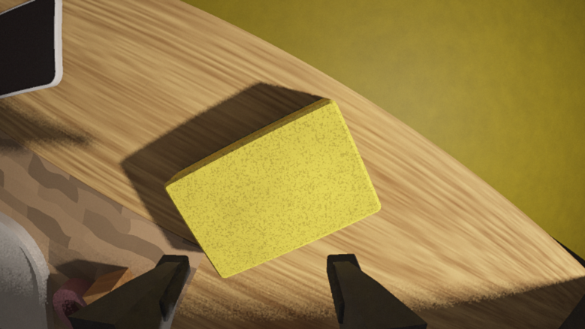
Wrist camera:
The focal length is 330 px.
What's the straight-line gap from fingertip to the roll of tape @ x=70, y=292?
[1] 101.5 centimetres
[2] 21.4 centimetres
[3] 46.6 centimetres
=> [2]
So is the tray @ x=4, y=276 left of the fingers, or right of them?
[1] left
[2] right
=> [1]
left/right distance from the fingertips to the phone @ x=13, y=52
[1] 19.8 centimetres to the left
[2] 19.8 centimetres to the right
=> [1]
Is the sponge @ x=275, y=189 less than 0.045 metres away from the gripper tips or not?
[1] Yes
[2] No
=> [2]
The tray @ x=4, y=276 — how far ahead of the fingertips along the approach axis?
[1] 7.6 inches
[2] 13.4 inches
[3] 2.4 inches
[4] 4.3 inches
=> [4]
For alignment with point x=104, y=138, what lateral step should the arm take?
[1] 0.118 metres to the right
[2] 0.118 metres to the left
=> [2]
